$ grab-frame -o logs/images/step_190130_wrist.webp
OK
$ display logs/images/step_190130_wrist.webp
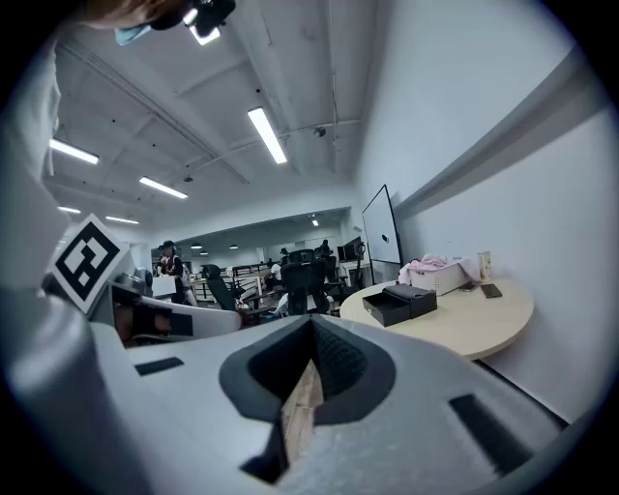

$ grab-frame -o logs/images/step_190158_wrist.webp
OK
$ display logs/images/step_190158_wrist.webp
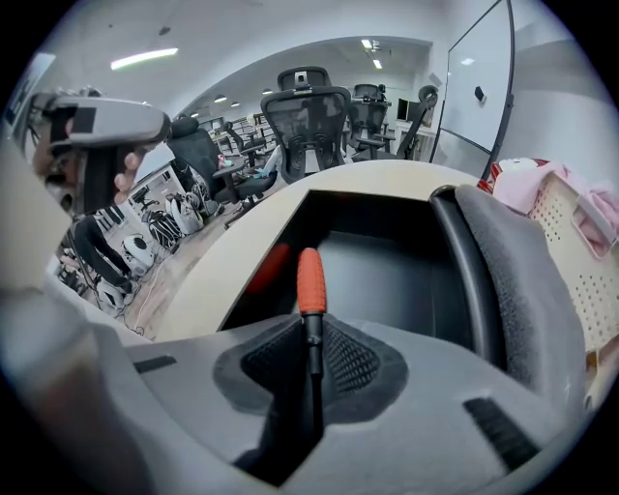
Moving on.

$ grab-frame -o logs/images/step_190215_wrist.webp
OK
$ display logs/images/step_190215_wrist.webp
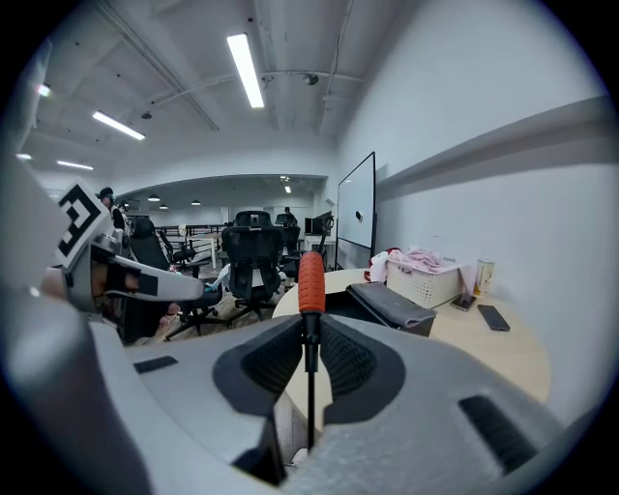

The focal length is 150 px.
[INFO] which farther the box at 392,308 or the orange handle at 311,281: The box.
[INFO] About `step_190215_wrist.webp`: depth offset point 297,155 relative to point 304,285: 2.78m.
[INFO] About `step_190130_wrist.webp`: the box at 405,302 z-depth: 0.51m.
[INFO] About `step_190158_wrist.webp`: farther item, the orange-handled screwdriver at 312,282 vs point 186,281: Point 186,281.
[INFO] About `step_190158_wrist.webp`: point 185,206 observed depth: 1.21m.
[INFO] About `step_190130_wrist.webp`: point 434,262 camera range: 0.69m.
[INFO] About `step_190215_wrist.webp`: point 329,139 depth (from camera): 2.91m.
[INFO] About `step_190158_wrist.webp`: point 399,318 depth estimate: 0.10m.
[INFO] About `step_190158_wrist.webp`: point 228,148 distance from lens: 3.56m.
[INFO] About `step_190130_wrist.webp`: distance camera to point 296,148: 2.61m.
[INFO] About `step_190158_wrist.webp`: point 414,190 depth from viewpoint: 0.24m.
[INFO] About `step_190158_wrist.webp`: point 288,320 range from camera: 0.09m.
